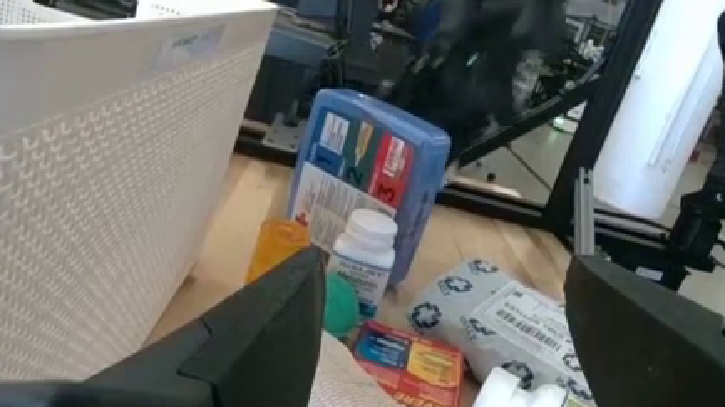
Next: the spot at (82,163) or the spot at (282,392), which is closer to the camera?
the spot at (282,392)
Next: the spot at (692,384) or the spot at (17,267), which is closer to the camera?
the spot at (692,384)
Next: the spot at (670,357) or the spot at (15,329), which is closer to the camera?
the spot at (670,357)
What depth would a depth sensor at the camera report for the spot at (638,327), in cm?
7.7 cm
